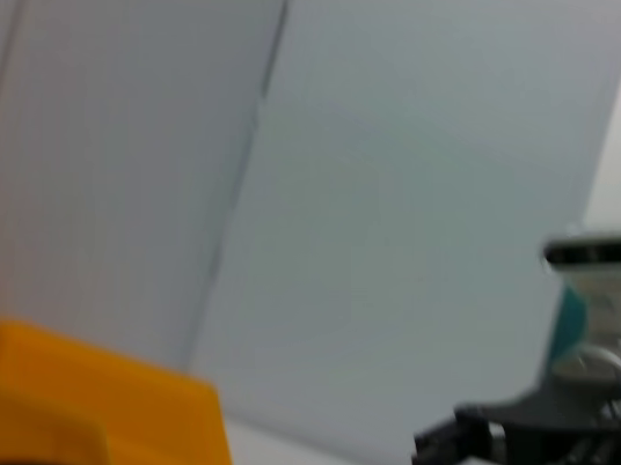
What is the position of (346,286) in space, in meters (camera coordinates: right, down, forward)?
(0.043, 0.063, 0.826)

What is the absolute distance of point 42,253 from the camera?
0.584 meters

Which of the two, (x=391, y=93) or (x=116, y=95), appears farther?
(x=391, y=93)

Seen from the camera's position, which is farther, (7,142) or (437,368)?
(437,368)

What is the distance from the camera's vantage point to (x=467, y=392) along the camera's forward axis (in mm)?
780

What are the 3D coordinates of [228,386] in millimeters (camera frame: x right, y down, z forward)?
(-100, 190, 867)

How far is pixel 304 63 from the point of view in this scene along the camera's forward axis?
0.853 metres

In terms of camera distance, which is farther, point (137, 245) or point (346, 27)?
point (346, 27)

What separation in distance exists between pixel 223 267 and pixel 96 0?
0.392 metres

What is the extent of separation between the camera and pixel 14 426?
1.295ft

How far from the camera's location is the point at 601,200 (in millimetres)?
2264

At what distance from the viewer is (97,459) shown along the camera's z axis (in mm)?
373

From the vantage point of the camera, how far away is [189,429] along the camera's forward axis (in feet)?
1.638

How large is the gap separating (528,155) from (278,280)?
32.2 cm

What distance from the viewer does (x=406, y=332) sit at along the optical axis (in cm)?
80.3

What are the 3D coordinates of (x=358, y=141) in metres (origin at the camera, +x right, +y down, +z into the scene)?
(0.057, -0.107, 0.828)

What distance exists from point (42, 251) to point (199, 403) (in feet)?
0.639

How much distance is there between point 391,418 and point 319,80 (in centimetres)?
40.5

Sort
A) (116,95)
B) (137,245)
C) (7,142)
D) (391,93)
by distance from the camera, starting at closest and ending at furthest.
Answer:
(7,142)
(116,95)
(137,245)
(391,93)

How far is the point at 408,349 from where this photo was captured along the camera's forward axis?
80.1cm

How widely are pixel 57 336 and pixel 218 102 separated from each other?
339 mm

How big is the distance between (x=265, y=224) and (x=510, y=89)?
323 mm

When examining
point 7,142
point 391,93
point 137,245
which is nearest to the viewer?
point 7,142
